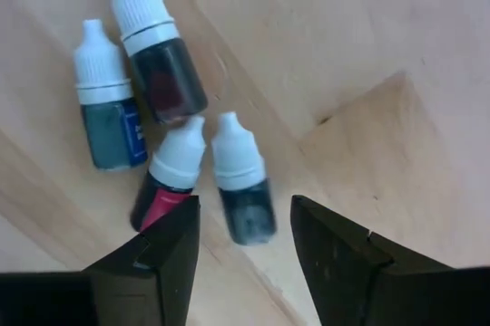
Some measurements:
**Question:** How wide do my fingers need to spread to hold the small vial at pixel <240, 164> (inches)?
**Answer:** around 0.7in

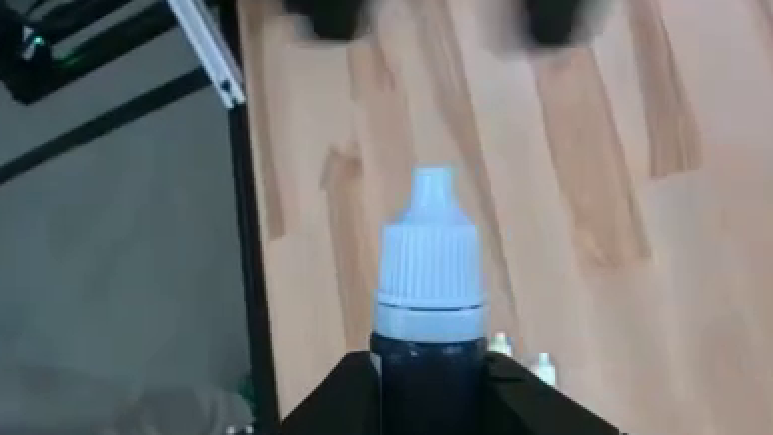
**Question:** How wide do my fingers need to spread to hold the white cap at pixel <429, 299> (inches)?
**Answer:** around 0.6in

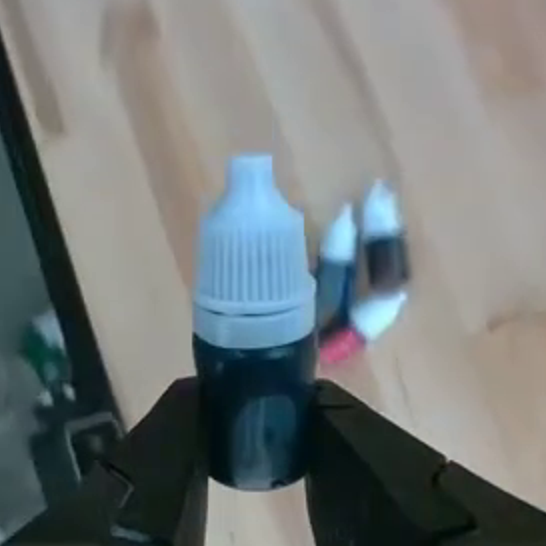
**Question:** How wide do my fingers need to spread to hold the dark food coloring bottle at pixel <255, 285> (inches)?
**Answer:** around 0.6in

